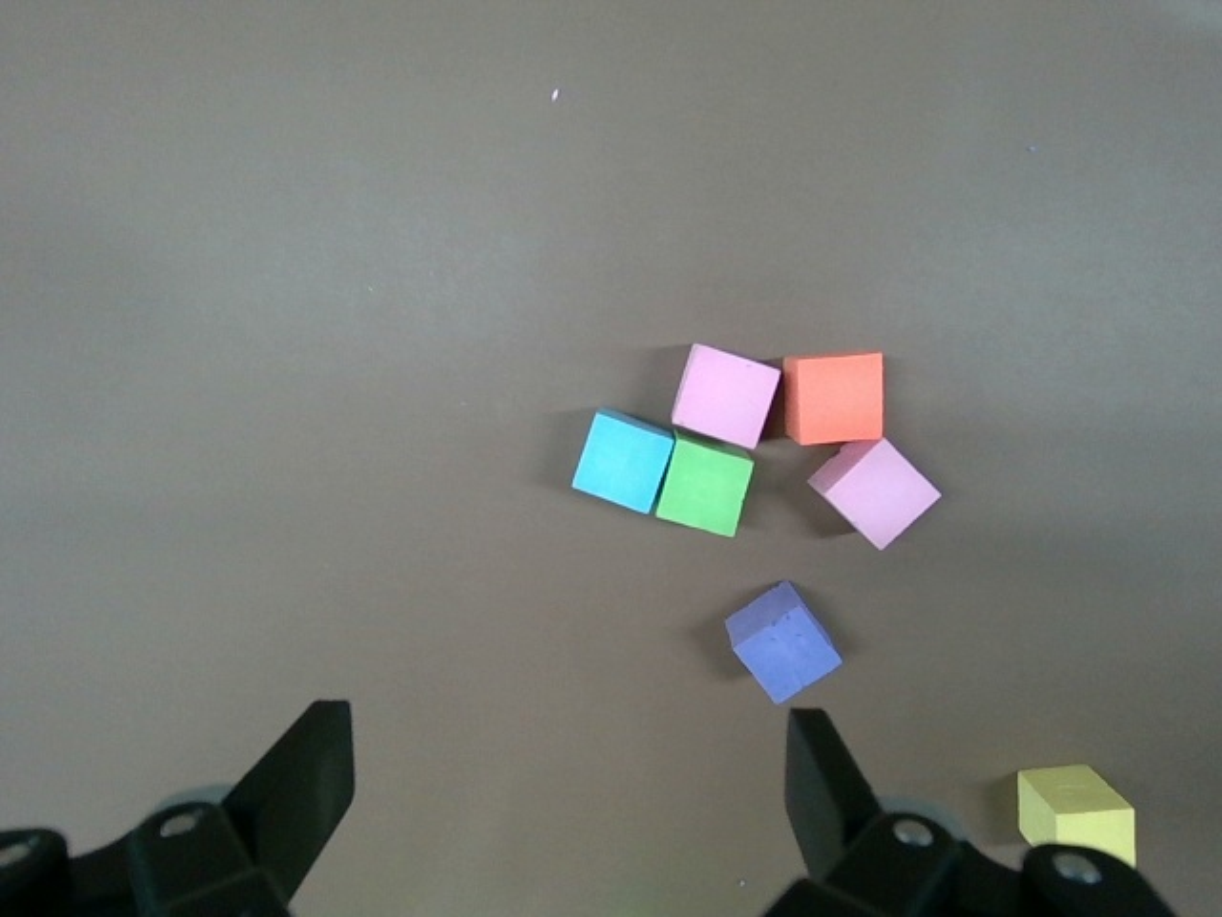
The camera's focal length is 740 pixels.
Question: Would the robot find the green block located at column 711, row 472 too wide for its fingers, which open to 0.09 m?
[A] Yes [B] No
Answer: [B]

Question: Is the width of the blue block located at column 778, row 639 smaller than 0.03 m?
[A] Yes [B] No
Answer: [B]

Question: Down or up: in the picture, where is the orange block located at column 833, row 392 compared with the blue block located at column 778, row 639?
[A] up [B] down
Answer: [A]

